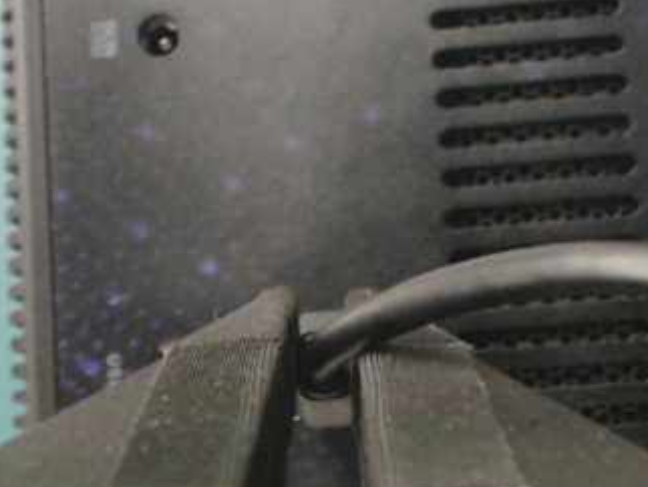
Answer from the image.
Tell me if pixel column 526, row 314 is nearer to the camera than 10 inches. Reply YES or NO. YES
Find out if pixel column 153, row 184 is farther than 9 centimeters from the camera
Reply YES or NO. YES
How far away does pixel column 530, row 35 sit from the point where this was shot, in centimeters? 20.0 centimeters, roughly.
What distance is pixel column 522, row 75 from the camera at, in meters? Close to 0.200 meters.
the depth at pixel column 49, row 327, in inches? Around 7.8 inches.
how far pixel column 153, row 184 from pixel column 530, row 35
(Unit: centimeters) Looks like 6.2 centimeters.
